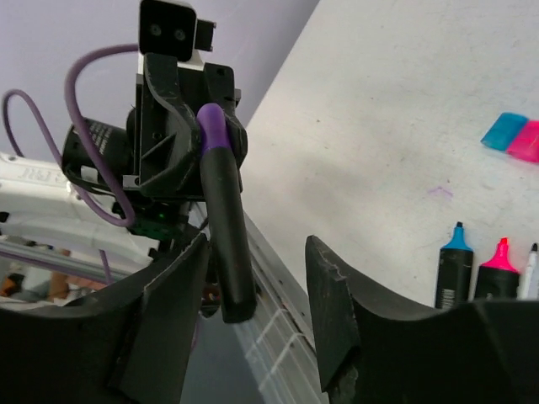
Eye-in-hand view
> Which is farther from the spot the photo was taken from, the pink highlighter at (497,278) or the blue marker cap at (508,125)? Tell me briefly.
Probably the blue marker cap.
